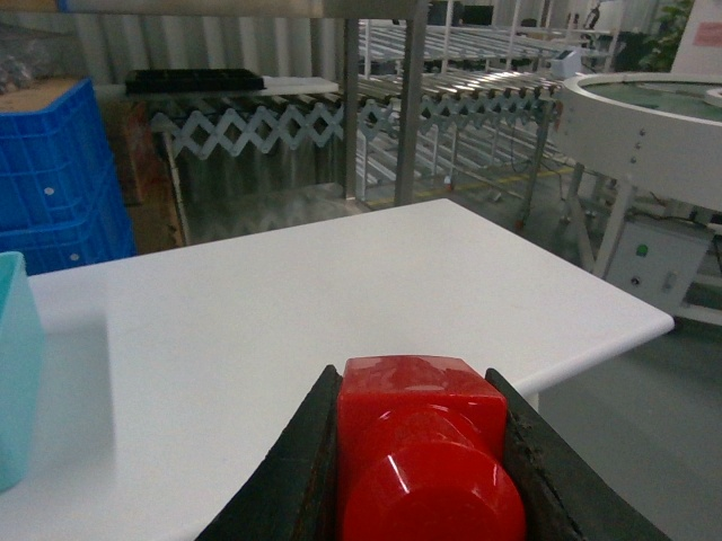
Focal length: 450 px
> Distance of the round white machine at (643, 125) from the lens?
144.6 cm
> Give me the direct distance from the round white machine at (643, 125) to the red block at (420, 445).
172.1 cm
> Work out which of the roller conveyor at (474, 90) and the red block at (420, 445) is closer to the camera.
The red block
> How far does the point at (52, 362) lie from the point of view of this shot?
48.1 cm
> Where along the depth axis is the point at (60, 475), counting from the camera?
36.9 cm
> Less than 100 cm from the camera: is that where the white table at (339, 292) is? Write 1 for yes and 0 for no.
1
> the depth at the point at (449, 114)?
205.0 cm
